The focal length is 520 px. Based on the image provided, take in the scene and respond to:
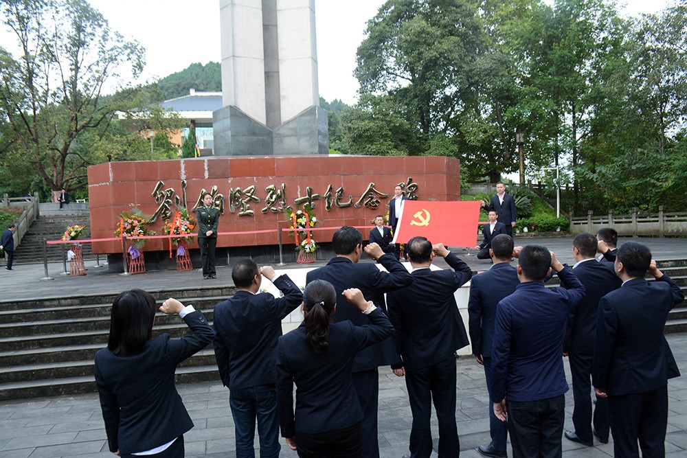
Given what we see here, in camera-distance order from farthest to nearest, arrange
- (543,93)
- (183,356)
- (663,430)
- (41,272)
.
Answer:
(543,93) → (41,272) → (663,430) → (183,356)

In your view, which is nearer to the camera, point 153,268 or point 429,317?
point 429,317

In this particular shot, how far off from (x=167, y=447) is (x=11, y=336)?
5.73 metres

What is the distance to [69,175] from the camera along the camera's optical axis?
31.4 meters

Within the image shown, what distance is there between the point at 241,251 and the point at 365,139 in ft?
51.9

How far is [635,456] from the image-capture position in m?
3.18

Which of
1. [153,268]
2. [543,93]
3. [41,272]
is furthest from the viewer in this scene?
[543,93]

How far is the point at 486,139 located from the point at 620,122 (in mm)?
7926

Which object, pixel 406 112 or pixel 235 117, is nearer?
pixel 235 117

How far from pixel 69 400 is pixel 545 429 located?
5.21 meters

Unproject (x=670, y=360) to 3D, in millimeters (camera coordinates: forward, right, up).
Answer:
(3416, 2158, -865)

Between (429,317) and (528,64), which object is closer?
(429,317)

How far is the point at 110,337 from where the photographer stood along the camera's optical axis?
8.70ft

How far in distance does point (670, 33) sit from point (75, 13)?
2875 centimetres

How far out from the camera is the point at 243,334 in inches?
133

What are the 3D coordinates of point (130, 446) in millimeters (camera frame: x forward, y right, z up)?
(2596, -1065, -1091)

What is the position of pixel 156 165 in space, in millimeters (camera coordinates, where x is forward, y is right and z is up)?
(12453, -4499, 1536)

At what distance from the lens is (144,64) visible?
30.6m

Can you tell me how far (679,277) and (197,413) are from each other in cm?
857

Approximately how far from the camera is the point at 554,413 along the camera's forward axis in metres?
3.02

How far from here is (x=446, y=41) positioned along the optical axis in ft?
89.5

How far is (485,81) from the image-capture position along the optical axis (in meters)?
27.6

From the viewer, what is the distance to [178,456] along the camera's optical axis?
2768 millimetres
